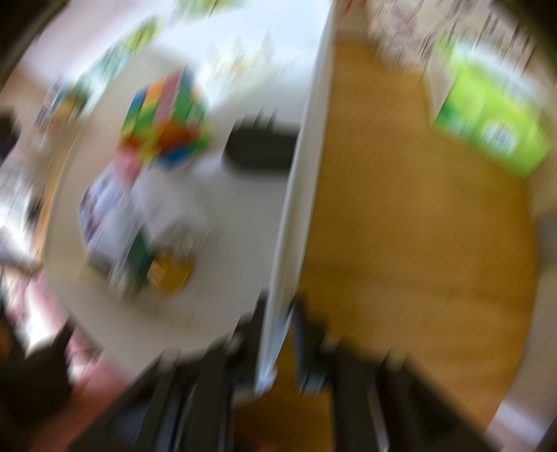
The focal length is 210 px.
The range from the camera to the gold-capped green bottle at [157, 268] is 153 mm.
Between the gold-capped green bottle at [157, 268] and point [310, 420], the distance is 193 mm.
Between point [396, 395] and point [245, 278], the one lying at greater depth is point [245, 278].
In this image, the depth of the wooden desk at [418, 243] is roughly 143 mm.
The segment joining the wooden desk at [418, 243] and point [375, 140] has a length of 93 mm.
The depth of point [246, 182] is 177 mm.
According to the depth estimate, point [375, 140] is 156 mm from the camera.
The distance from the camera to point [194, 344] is 159 mm.
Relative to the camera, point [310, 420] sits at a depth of 150 mm.
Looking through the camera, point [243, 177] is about 178 mm away.
